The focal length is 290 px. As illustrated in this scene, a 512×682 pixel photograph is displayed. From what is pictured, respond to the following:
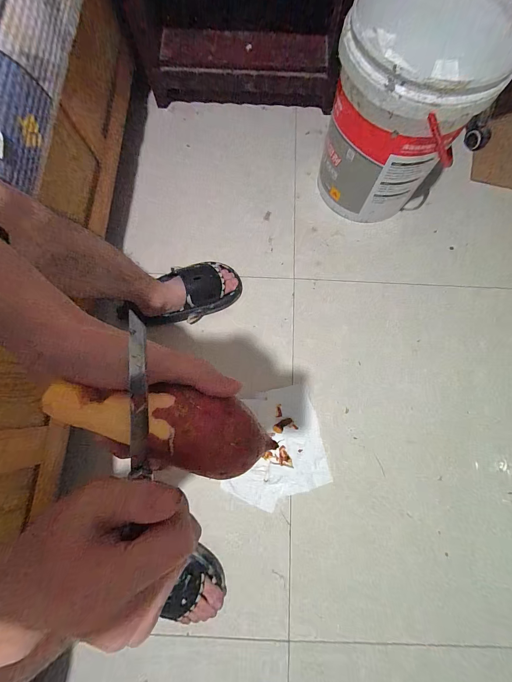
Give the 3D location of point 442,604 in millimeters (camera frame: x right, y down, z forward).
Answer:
(403, 569, 619)

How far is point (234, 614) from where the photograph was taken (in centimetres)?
62.4

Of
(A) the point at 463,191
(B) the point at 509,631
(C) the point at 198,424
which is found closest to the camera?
(C) the point at 198,424

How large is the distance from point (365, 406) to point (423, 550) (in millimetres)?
335

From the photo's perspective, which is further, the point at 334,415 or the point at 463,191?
the point at 463,191

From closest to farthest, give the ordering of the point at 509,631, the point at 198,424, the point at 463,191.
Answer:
1. the point at 198,424
2. the point at 509,631
3. the point at 463,191

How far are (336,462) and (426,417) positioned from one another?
0.827ft

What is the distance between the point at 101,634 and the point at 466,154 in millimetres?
1202

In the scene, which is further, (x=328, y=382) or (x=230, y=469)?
(x=328, y=382)

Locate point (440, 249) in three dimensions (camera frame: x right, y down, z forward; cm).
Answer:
(52.0, -25.5, 80.1)

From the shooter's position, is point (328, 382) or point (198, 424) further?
point (328, 382)

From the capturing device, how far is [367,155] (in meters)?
0.624

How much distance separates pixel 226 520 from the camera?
2.167ft

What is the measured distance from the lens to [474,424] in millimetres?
702

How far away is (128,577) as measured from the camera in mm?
141

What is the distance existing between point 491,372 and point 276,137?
917 millimetres

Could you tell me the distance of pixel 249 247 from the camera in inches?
31.52

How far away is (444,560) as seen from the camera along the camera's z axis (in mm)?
640

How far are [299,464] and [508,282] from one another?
747mm

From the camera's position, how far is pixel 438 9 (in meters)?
0.546

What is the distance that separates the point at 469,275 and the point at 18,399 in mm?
1056

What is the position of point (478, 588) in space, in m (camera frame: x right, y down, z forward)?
(0.490, 0.543, 0.626)

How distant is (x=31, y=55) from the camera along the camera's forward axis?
47.8 cm
